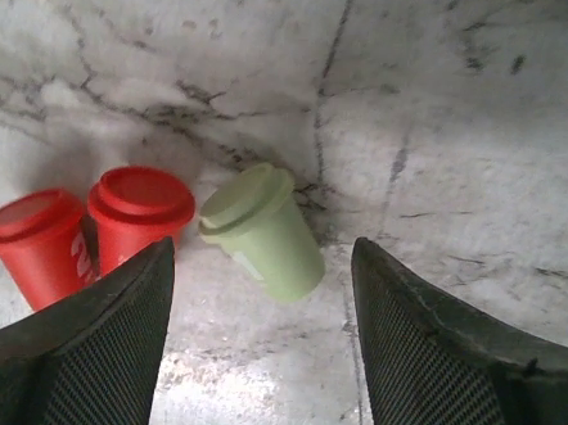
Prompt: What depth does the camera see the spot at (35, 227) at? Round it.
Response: 0.17 m.

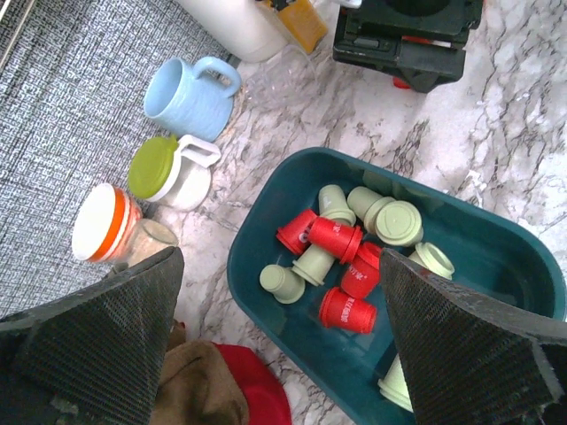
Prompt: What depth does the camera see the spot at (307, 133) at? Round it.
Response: 0.41 m.

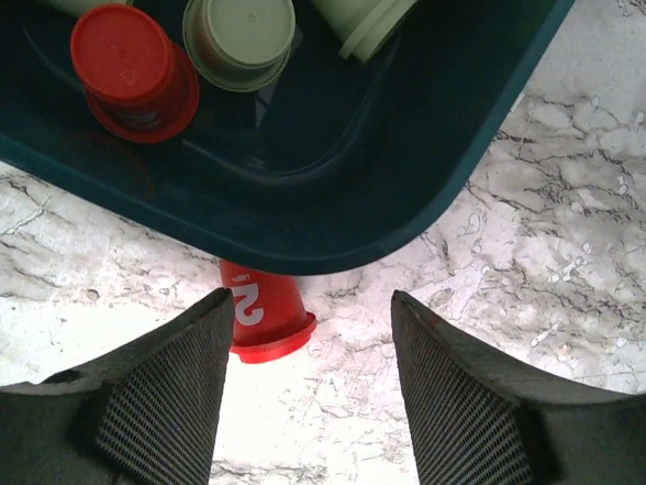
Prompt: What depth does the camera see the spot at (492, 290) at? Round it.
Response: 0.21 m.

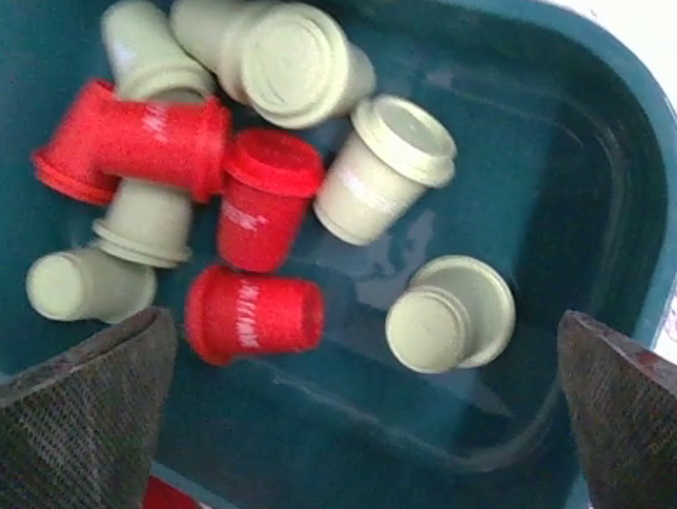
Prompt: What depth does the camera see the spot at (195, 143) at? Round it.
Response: 0.22 m.

